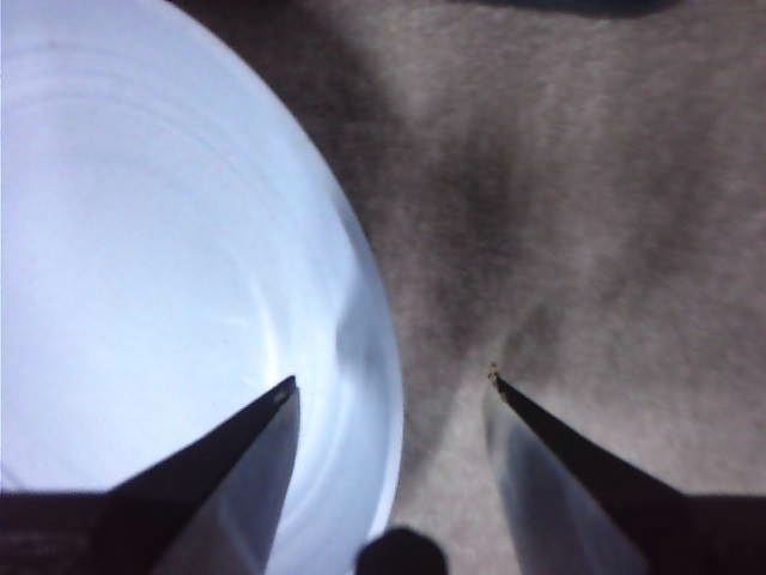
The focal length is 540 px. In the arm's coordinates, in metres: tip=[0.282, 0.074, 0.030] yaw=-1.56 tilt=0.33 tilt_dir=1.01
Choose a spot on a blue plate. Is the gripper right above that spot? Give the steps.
Blue plate: pixel (144, 240)
Where the gripper would land: (404, 404)
Error right in the picture ≈ -0.077 m
Error up in the picture ≈ 0.035 m
Picture right, in the arm's axes = (cos(yaw), sin(yaw)) = (cos(-1.56), sin(-1.56)) = (0.011, -1.000)
Picture up, in the arm's axes = (-sin(yaw), cos(yaw)) = (1.000, 0.011)
Move = error right × picture right + error up × picture up = -0.077 × (0.011, -1.000) + 0.035 × (1.000, 0.011) = (0.034, 0.077) m
Goal = tip + move = (0.282, 0.074) + (0.034, 0.077) = (0.316, 0.151) m
Distance to move = √(0.034² + 0.077²) = 0.084 m
Lined up (within 0.02 m)? 0.084 ≥ 0.02, so no
